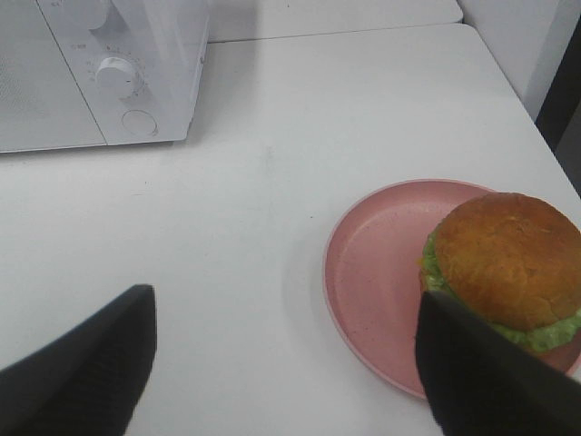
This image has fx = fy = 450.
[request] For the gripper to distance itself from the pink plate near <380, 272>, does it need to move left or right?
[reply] left
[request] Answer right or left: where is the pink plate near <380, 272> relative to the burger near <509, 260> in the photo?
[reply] left
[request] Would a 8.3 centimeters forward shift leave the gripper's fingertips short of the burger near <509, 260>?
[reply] Yes
